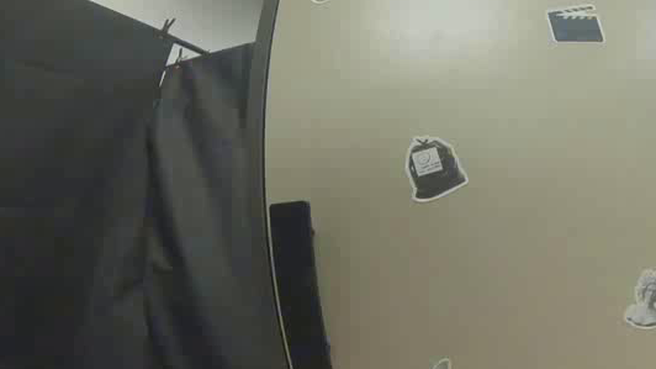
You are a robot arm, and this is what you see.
1. Find the distance between the shut cabinet door at (493, 240) and the camera. Roughly is fine.
It's about 26 centimetres away.
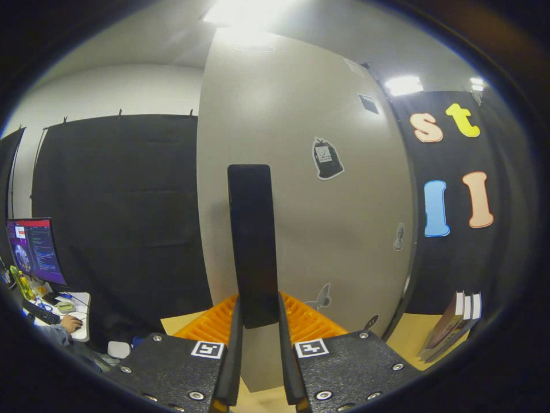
2. Find the distance between pixel (171, 127) and the camera. Roughly is fine.
It's about 59 centimetres away.
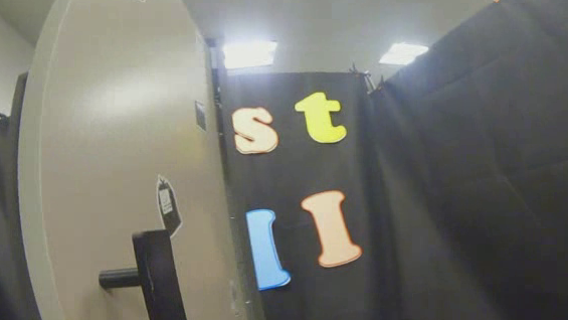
3. Find the distance between pixel (295, 92) and the camera. Roughly is fine.
It's about 124 centimetres away.
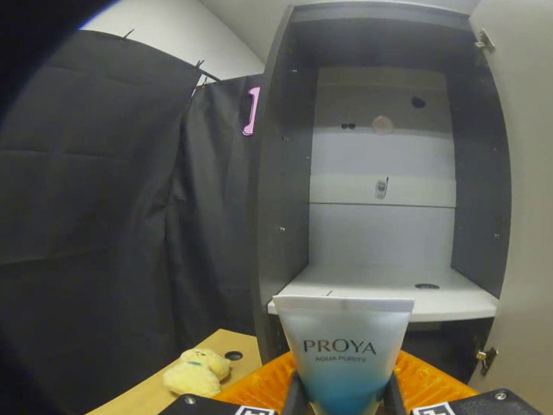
4. Find the distance between the white-and-blue plastic squeeze tube at (343, 359) and the camera. Roughly is fine.
It's about 8 centimetres away.
